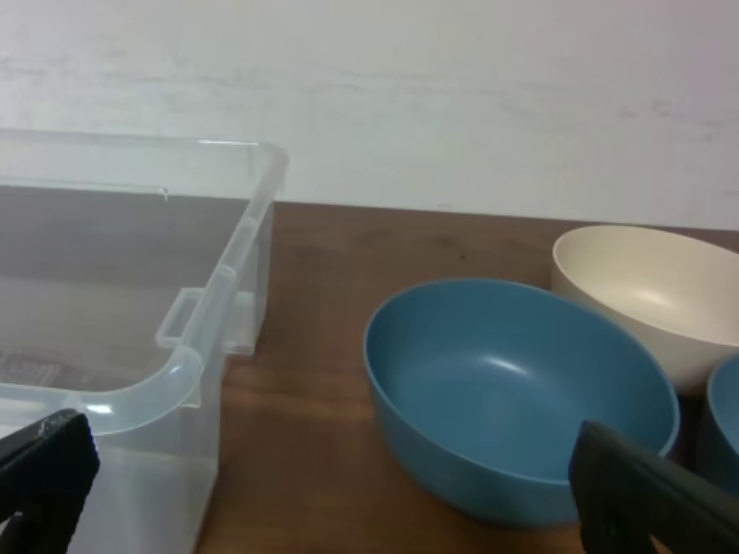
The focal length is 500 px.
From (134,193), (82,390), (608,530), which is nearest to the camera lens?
(608,530)

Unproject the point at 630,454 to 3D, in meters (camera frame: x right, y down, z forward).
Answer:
(0.040, 0.027, 0.080)

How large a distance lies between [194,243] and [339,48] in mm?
263

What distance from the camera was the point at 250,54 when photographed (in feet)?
1.695

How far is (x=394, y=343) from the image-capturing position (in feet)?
1.095

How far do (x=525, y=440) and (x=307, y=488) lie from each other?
0.462 ft

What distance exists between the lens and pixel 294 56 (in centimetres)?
51.7

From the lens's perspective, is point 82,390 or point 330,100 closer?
point 82,390

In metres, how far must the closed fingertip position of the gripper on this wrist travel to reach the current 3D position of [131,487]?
0.126

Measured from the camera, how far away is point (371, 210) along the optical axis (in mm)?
612

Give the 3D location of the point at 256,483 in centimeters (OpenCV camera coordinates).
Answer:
(-6.4, 11.6, 27.6)

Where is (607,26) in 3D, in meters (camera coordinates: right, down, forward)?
(0.231, -0.245, 0.506)

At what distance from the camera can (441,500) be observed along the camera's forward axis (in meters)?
0.279

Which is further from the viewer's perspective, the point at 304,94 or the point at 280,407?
the point at 304,94

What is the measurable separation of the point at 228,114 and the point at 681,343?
473 millimetres

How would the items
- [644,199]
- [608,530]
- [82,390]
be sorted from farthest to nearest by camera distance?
[644,199] → [82,390] → [608,530]

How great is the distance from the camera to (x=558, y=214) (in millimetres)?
616

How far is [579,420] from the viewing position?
0.331 meters

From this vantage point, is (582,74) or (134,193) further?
(582,74)

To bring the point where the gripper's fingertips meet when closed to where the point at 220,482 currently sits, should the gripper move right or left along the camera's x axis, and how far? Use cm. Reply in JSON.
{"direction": "left", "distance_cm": 7.5}

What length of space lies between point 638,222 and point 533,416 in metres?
0.383

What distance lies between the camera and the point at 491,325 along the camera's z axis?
1.187 feet

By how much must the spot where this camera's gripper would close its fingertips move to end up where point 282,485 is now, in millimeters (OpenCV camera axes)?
(-40, 83, 182)

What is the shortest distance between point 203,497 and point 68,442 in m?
0.192

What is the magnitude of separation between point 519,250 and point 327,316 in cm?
24.3

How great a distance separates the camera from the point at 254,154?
38.4 cm

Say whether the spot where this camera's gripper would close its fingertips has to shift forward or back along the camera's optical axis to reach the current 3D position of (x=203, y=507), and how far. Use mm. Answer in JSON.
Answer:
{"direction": "forward", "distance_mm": 158}
